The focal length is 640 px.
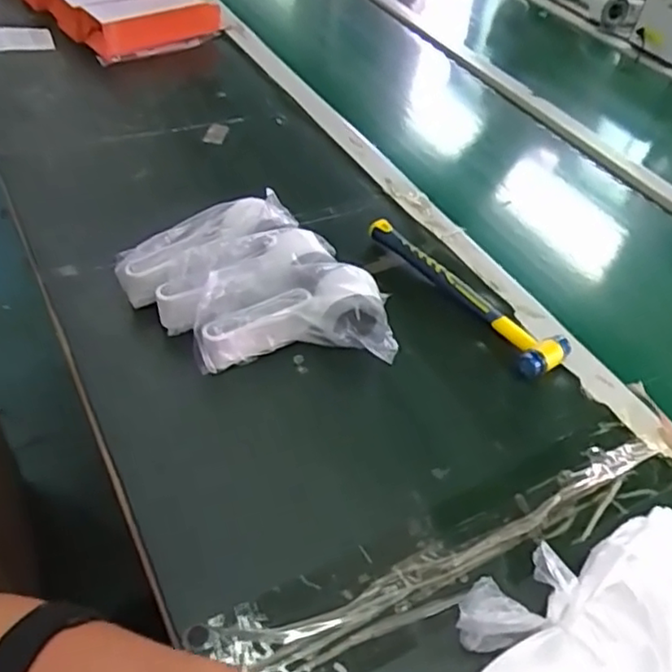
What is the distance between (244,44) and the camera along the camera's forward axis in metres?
1.05

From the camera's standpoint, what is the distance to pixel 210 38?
1.01 meters

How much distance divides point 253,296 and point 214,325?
46mm

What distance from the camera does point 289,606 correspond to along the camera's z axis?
16.85 inches

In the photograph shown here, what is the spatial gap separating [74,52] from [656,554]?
3.254 feet

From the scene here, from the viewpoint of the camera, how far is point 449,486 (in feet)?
1.67

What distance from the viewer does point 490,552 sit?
1.520 feet

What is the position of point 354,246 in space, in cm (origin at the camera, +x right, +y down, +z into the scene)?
(2.1, -10.2, 72.6)

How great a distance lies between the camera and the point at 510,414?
0.55 metres

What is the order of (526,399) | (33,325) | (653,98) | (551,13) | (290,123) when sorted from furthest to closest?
(33,325) > (551,13) > (653,98) > (290,123) > (526,399)

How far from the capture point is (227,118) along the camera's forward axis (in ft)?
2.85

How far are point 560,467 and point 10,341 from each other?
1406 millimetres

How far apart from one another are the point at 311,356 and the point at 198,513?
0.542ft

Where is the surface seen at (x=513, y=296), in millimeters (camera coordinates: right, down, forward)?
(187, -41, 675)

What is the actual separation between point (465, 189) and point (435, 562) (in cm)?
176.5

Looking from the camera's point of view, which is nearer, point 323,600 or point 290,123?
point 323,600

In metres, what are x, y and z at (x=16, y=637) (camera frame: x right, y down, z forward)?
(-0.149, 0.141, 0.301)

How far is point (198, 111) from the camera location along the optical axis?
86.5cm

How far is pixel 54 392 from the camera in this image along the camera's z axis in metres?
1.45

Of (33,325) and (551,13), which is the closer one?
(551,13)

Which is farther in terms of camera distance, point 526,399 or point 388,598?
point 526,399

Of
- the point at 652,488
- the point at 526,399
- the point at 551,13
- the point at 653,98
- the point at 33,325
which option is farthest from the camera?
the point at 33,325

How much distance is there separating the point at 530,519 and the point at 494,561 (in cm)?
5.0
